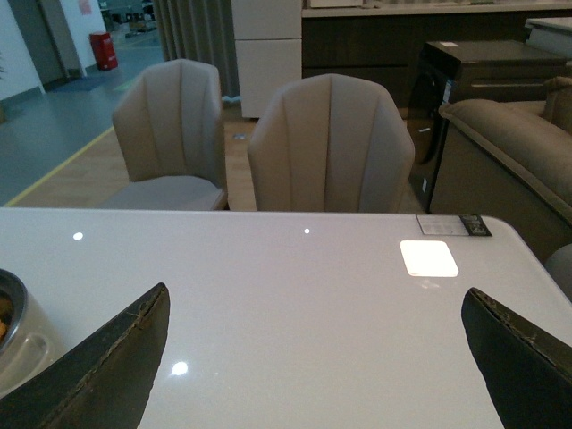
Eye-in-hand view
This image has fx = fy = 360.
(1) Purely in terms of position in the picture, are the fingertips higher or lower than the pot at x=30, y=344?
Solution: higher
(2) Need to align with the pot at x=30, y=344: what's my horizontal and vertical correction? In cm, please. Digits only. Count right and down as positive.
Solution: (-27.5, +22.8)
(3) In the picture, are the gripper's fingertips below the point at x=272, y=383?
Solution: no
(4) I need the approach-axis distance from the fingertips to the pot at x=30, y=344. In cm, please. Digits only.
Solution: 17.5
